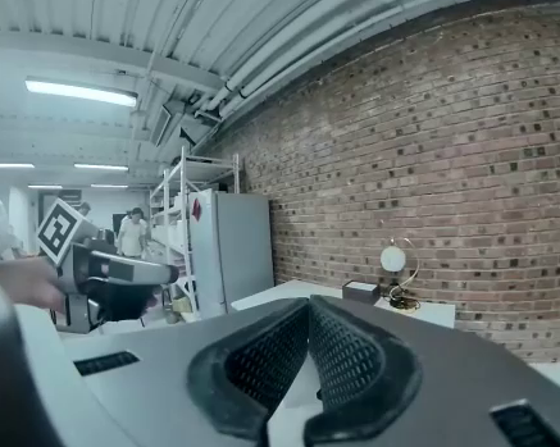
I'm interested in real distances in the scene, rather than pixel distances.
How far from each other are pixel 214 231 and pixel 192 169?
1.039 meters

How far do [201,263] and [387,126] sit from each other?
169.2cm

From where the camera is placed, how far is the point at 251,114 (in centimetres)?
200.6

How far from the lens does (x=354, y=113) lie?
1.105 m

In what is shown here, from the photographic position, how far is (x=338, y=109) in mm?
1190

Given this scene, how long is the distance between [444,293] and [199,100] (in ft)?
9.504

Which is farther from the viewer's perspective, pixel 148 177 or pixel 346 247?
pixel 148 177

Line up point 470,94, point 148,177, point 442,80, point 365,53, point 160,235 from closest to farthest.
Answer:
point 470,94
point 442,80
point 365,53
point 160,235
point 148,177

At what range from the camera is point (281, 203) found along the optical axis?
1709mm

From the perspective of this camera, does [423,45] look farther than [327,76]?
No

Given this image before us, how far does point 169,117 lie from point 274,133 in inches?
58.38

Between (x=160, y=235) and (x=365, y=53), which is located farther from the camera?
(x=160, y=235)

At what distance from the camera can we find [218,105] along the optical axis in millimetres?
2017

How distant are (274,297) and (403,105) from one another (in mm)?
1478

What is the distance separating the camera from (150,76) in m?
1.444

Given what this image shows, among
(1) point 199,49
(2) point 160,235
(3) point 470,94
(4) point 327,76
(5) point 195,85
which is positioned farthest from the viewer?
(2) point 160,235

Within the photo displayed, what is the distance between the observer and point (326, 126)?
1.288 meters

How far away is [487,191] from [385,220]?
1.903 feet

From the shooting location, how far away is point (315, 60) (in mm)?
1265

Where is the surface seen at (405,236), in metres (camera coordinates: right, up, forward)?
(0.697, -0.088, 0.951)

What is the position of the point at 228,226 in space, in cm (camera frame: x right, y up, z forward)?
(-38.3, -2.2, 146.1)

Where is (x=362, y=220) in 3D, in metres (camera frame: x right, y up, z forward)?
(0.515, 0.009, 1.154)

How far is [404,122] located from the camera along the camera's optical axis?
2.860 feet
